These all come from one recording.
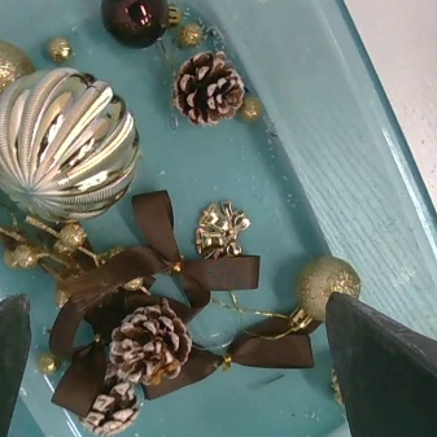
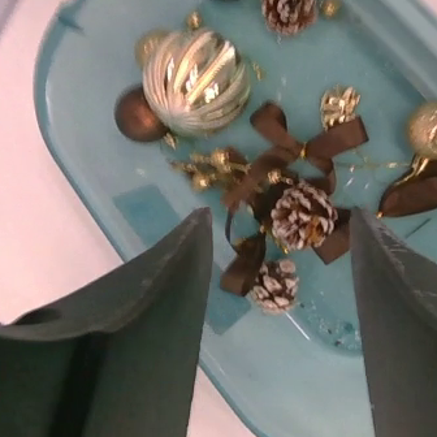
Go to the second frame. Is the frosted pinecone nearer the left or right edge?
right

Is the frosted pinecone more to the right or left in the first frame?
left

